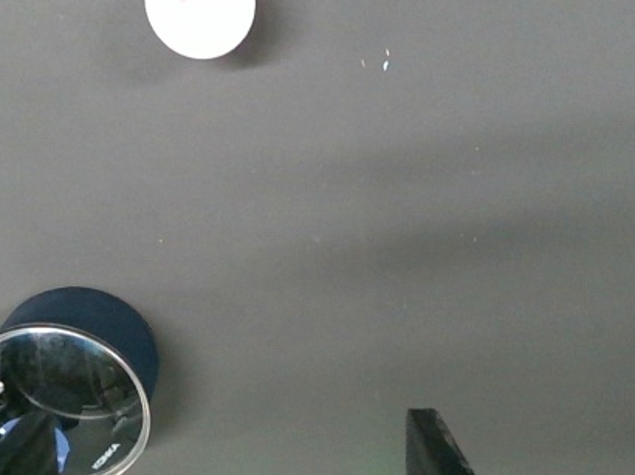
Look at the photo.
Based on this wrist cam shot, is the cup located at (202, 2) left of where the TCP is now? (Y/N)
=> Y
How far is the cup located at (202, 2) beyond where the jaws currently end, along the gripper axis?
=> 31.4 cm
